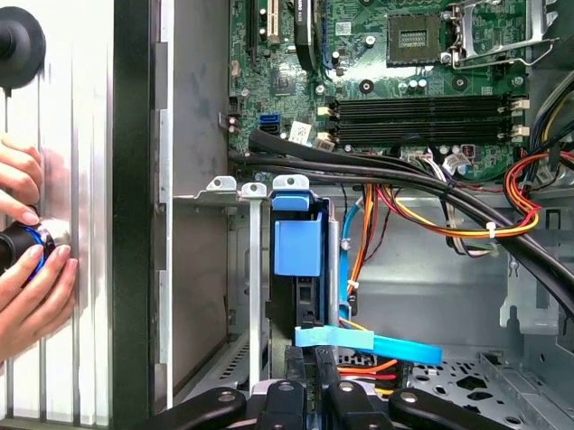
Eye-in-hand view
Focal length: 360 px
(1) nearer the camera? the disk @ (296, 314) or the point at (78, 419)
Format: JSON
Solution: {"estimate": "disk @ (296, 314)"}
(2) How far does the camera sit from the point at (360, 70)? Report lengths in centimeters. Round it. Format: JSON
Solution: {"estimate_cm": 30}
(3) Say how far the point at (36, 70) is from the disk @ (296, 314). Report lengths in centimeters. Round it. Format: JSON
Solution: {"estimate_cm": 39}
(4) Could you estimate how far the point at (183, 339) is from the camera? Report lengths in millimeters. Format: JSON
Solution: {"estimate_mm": 226}
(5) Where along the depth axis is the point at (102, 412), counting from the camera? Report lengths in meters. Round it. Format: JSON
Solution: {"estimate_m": 0.36}
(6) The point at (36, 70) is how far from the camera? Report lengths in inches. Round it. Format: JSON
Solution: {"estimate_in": 15}
